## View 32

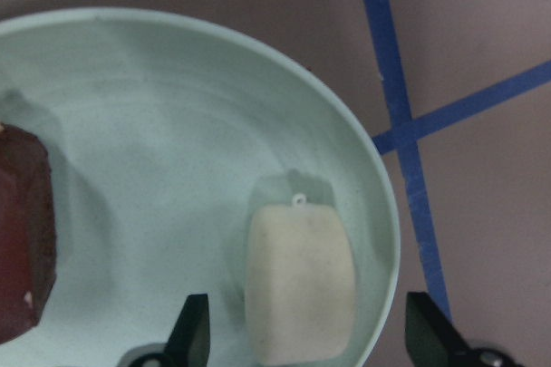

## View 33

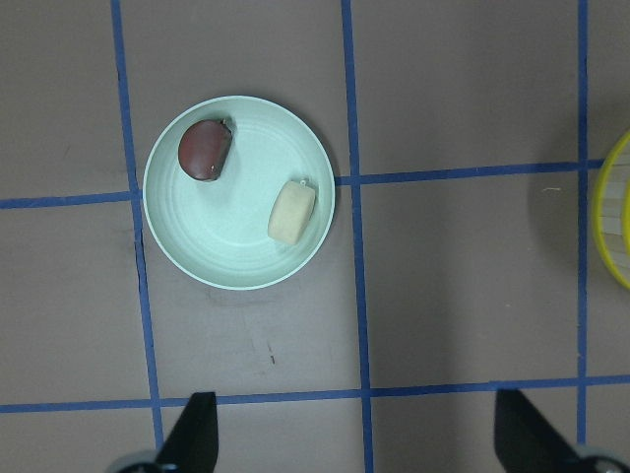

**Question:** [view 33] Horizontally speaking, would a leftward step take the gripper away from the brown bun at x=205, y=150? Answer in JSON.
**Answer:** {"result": false}

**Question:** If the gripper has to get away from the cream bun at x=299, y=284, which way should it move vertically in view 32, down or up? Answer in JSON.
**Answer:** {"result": "down"}

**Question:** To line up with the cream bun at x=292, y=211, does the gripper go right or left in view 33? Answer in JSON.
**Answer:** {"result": "left"}

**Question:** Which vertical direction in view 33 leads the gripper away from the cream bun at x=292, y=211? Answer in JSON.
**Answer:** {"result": "down"}

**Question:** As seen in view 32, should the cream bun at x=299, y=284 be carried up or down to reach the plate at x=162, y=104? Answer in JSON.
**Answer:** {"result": "up"}

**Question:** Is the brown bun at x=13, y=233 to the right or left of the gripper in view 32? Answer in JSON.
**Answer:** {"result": "left"}

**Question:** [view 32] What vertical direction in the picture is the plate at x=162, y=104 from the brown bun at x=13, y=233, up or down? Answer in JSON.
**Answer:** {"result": "up"}

